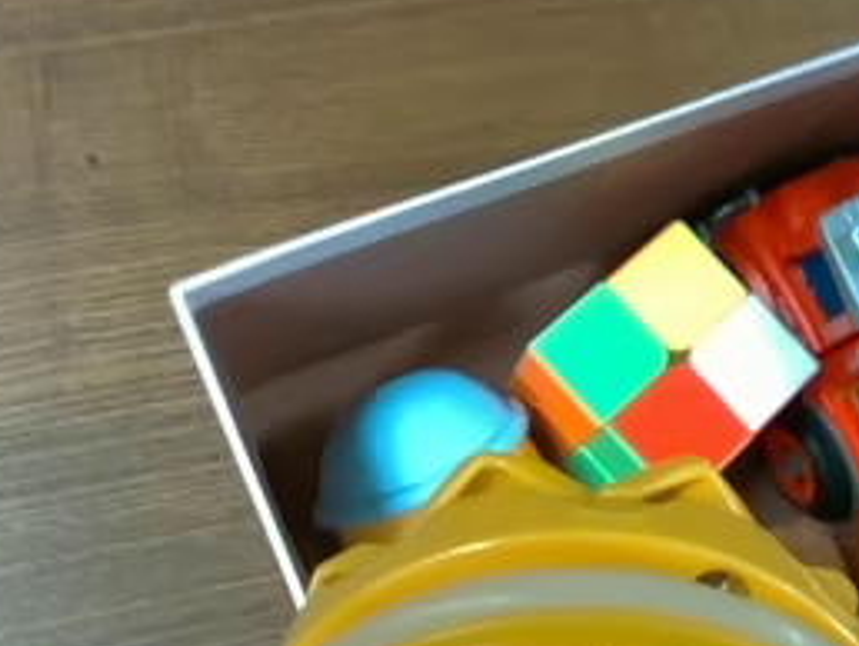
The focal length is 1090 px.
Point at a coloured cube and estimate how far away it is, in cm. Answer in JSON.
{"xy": [667, 367], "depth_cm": 22.5}
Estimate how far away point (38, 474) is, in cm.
26.6
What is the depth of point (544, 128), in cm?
31.3
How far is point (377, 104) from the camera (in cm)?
30.4
